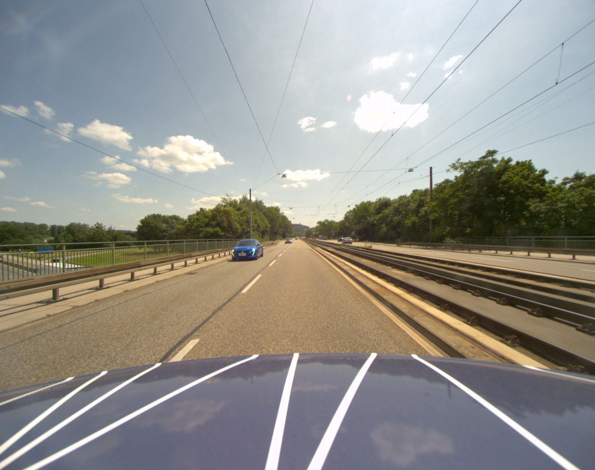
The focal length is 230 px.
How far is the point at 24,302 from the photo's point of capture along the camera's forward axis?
15.7 feet

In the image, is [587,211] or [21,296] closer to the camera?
[21,296]

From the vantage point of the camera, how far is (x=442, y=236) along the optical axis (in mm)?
32627

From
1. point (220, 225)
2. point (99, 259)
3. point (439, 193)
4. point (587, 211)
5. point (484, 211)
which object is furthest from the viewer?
point (220, 225)

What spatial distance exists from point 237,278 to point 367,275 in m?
5.33

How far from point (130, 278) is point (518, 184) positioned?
33.4 m

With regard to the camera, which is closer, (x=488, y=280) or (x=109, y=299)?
(x=109, y=299)

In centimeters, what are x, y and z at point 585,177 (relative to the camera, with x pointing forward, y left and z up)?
(2352, -2912, 585)

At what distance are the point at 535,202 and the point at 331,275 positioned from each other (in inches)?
963

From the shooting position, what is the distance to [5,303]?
447cm

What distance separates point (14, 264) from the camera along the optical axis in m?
7.51

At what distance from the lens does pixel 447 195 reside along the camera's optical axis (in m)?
31.8

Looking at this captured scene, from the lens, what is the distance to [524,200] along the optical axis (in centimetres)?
2413

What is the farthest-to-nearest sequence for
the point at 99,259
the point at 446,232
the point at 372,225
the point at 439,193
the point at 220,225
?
the point at 372,225 → the point at 220,225 → the point at 446,232 → the point at 439,193 → the point at 99,259

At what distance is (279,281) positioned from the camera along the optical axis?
8.60m

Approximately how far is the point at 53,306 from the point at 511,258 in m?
24.5

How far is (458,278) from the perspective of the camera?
8.52 metres

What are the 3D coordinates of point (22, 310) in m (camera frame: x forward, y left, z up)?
(5.47, 6.63, -1.81)

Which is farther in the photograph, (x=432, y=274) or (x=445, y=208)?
(x=445, y=208)

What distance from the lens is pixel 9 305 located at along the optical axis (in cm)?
453

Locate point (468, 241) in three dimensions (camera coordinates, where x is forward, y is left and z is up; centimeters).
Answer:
(3035, -2254, -94)

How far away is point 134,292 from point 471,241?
3570 centimetres

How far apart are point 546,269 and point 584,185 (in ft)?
64.2
